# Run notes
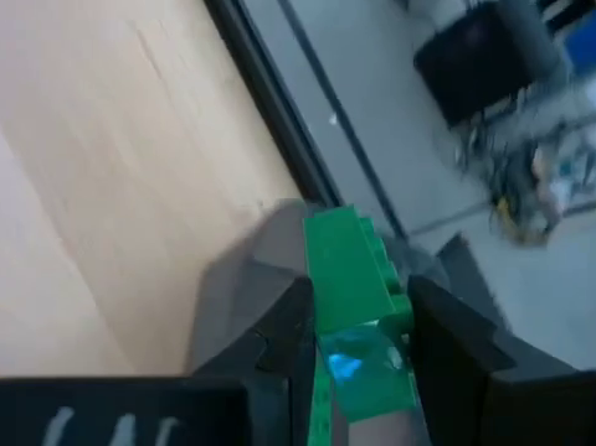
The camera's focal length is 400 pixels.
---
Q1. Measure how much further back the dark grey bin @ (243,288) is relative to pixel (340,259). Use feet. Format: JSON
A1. {"estimate_ft": 0.4}

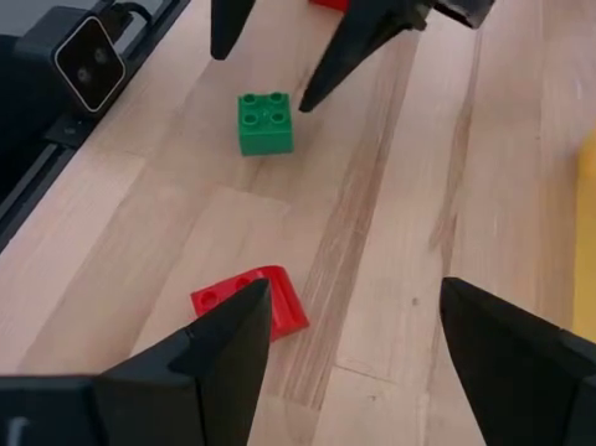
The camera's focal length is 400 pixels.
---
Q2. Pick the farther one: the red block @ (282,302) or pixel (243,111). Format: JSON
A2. {"estimate": "pixel (243,111)"}

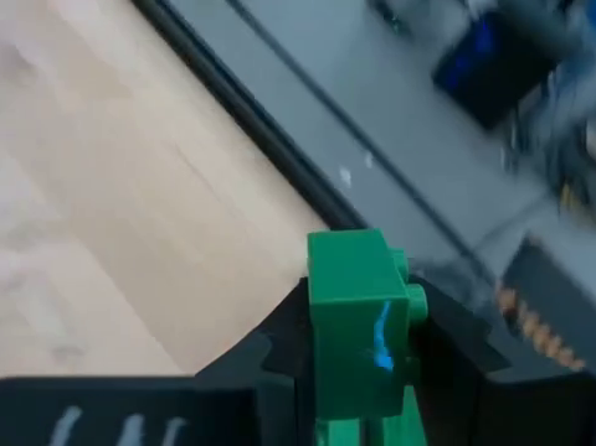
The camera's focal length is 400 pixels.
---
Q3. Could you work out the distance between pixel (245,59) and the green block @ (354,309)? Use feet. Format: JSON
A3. {"estimate_ft": 5.7}

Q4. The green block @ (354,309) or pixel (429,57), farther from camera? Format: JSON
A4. {"estimate": "pixel (429,57)"}

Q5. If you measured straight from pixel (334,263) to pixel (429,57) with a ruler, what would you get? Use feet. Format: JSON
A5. {"estimate_ft": 8.1}

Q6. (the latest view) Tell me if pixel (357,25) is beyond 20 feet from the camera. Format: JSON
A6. {"estimate": false}

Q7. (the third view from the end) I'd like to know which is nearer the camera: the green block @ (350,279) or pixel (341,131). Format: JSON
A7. {"estimate": "green block @ (350,279)"}

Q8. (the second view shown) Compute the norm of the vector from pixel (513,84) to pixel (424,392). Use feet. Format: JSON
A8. {"estimate_ft": 0.7}

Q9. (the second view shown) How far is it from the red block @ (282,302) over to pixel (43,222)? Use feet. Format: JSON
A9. {"estimate_ft": 0.5}

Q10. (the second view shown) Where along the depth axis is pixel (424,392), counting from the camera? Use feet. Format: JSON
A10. {"estimate_ft": 0.6}

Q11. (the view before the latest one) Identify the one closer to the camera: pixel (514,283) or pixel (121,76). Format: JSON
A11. {"estimate": "pixel (514,283)"}

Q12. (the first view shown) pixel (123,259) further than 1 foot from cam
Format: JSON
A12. {"estimate": false}

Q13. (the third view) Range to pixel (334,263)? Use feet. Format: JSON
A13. {"estimate_ft": 0.3}

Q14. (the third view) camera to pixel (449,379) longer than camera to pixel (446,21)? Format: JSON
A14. {"estimate": false}

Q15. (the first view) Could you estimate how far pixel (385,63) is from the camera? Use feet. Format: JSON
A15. {"estimate_ft": 6.4}

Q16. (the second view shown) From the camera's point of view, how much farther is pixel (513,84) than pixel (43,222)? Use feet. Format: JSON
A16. {"estimate_ft": 0.2}

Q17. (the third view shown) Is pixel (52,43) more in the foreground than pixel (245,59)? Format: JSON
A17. {"estimate": true}

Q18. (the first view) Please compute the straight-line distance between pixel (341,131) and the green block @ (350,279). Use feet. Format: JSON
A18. {"estimate_ft": 5.3}

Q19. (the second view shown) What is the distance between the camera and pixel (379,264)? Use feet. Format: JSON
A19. {"estimate_ft": 0.7}

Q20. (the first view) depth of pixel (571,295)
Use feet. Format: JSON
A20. {"estimate_ft": 8.2}

